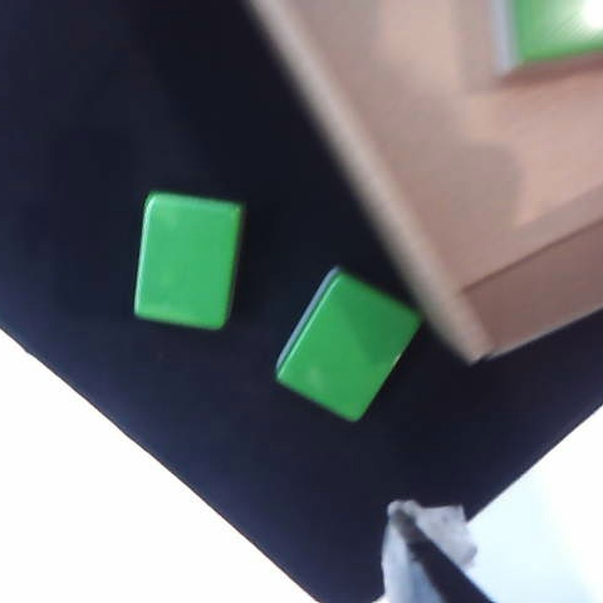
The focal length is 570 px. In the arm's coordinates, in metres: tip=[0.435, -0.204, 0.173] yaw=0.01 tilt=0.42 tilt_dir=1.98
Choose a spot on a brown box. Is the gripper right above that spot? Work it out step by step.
Brown box: pixel (481, 168)
Going straight down, the gripper lands at: (254, 361)
Gap right in the image ~ 0.078 m
Gap up in the image ~ 0.074 m
Image right, in the arm's axes = (cos(yaw), sin(yaw)) = (cos(0.01), sin(0.01)) = (1.000, 0.010)
Image up, in the arm's axes = (-sin(yaw), cos(yaw)) = (-0.010, 1.000)
Move = gap right * image right + gap up * image up = 0.078 * (1.000, 0.010) + 0.074 * (-0.010, 1.000) = (0.077, 0.075) m
New position = tip + move = (0.435, -0.204) + (0.077, 0.075) = (0.512, -0.129) m
Length of the move = sqrt(0.077**2 + 0.075**2) = 0.107 m
Lined up (within 0.02 m)? 0.107 >= 0.02, so no
